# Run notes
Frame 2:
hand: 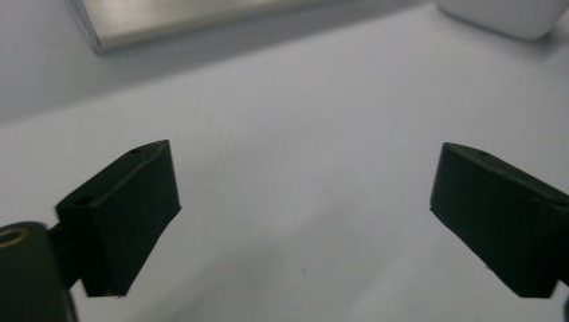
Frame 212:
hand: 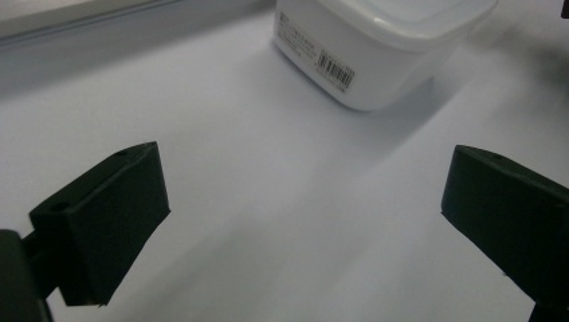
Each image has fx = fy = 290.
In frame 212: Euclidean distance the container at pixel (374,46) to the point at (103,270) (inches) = 5.9
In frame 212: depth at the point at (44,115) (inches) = 6.0
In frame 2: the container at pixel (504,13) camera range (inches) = 12.0
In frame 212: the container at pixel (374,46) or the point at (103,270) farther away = container at pixel (374,46)
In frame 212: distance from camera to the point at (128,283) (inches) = 4.6
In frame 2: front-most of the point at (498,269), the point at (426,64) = point at (498,269)
